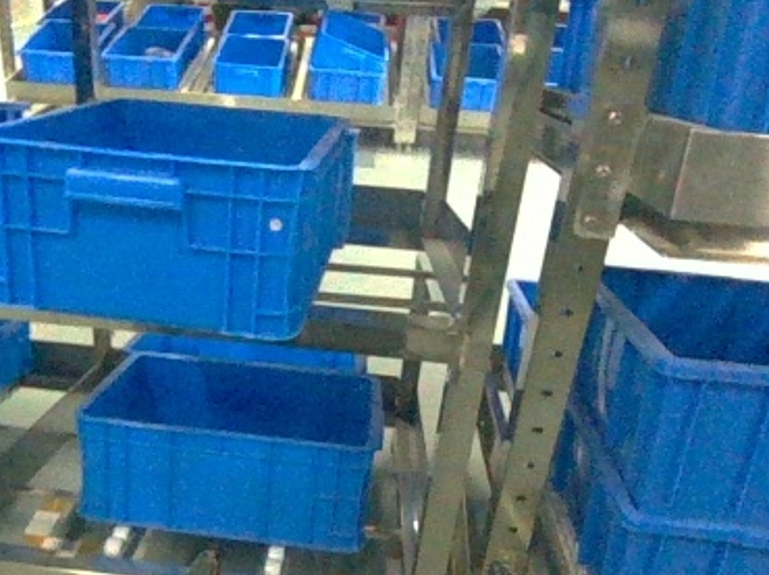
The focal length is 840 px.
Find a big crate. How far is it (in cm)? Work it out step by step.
Pixel: (202, 447)
Endpoints: (79, 435), (371, 465)
Size in the image = √((371 − 79)² + (465 − 435)²) = 294 px
Real size ≈ 40.7 cm
Depth = focal length × real size ÷ size in the image = 840 × 40.7 ÷ 294 = 116.3 cm
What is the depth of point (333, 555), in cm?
123.5
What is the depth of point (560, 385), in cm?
91.9
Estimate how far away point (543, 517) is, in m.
1.149
